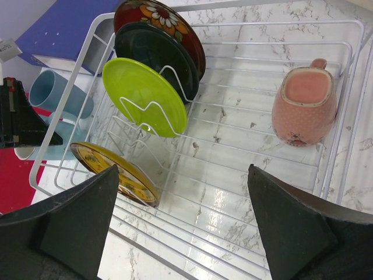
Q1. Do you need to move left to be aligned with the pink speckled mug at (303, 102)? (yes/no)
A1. no

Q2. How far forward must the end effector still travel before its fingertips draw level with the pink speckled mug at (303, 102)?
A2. 3.2 inches

